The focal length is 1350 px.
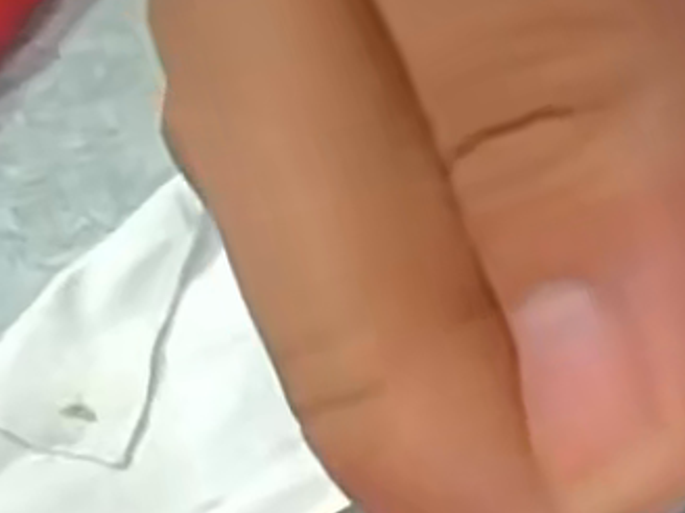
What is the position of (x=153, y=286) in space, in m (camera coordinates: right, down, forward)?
(-0.026, 0.004, 0.186)

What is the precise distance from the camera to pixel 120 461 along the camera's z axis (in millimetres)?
170

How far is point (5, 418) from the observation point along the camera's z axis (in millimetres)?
171

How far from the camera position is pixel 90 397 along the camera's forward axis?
17.5 centimetres

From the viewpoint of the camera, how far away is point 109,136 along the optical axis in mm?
213

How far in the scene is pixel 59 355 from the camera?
0.18 meters

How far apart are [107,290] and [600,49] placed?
12.4 centimetres

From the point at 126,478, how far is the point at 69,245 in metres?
0.04

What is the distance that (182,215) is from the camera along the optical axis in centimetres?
19.3

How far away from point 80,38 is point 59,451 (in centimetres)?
8.7

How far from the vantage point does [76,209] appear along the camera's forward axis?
0.20 m

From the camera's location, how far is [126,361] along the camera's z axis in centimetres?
17.9

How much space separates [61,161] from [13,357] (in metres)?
0.04

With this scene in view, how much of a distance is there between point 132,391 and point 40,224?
38mm

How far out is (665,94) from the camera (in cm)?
7.0

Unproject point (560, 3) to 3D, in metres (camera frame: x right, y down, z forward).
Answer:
(0.011, -0.013, 0.071)

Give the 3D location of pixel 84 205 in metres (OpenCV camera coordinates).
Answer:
(-0.039, -0.008, 0.203)
